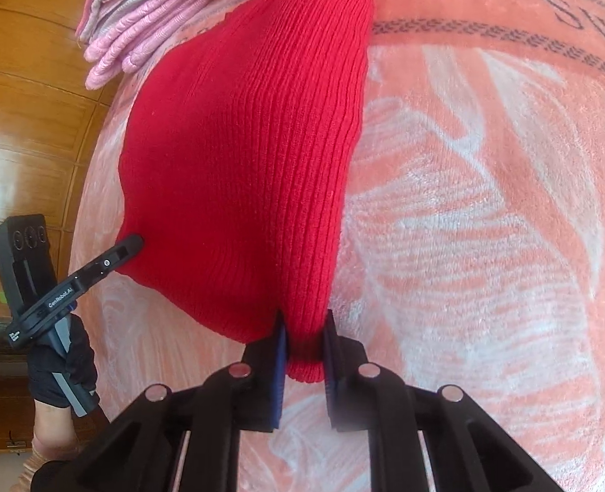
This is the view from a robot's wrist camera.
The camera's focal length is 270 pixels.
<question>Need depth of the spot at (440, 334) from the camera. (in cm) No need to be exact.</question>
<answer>10 cm</answer>
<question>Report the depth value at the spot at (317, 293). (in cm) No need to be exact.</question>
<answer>11 cm</answer>
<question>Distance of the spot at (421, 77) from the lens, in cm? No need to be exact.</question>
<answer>11 cm</answer>
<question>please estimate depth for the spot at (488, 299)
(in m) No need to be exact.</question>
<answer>0.09 m</answer>
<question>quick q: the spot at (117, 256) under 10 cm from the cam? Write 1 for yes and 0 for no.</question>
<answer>0</answer>
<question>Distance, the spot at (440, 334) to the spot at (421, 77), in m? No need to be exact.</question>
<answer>0.12 m</answer>
